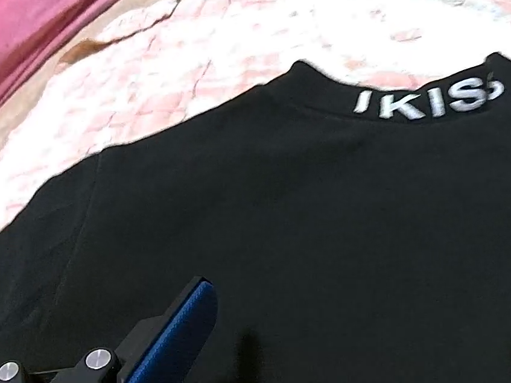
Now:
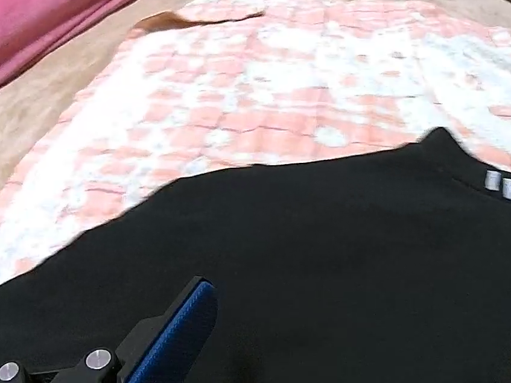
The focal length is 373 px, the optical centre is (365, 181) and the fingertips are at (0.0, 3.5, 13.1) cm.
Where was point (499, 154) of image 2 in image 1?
[395, 77]
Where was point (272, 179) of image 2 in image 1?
[121, 154]
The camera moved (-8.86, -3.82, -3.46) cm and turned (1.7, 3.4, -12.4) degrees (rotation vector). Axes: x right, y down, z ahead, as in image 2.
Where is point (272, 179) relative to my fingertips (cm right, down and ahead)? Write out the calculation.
Same point in image 1: (121, 154)
Lens distortion: too large to triangulate
Estimated depth ≈ 20.1 cm
Right of the camera = (x - centre x) · depth / focal length = (272 - 365) · 20.1 / 373 = -5.0 cm
Down from the camera = (y - centre y) · depth / focal length = (179 - 181) · 20.1 / 373 = -0.1 cm
From the fingertips = (right, down, depth) - fingertips = (-5.0, -0.1, 20.1) - (0.0, 3.5, 13.1) = (-5.0, -3.6, 7.0) cm
If I closed now, would that point be between the fingertips? no
